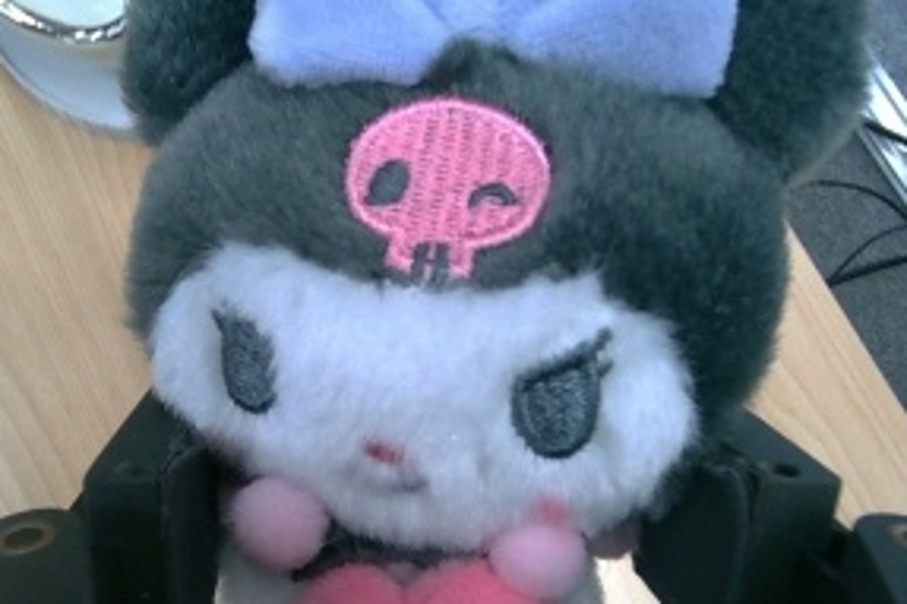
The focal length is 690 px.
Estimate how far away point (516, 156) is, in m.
0.063
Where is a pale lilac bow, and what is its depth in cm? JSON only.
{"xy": [336, 33], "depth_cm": 6.3}
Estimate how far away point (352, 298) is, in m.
0.067
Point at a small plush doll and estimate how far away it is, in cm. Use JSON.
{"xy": [459, 276], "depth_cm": 6.6}
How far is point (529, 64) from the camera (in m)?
0.063
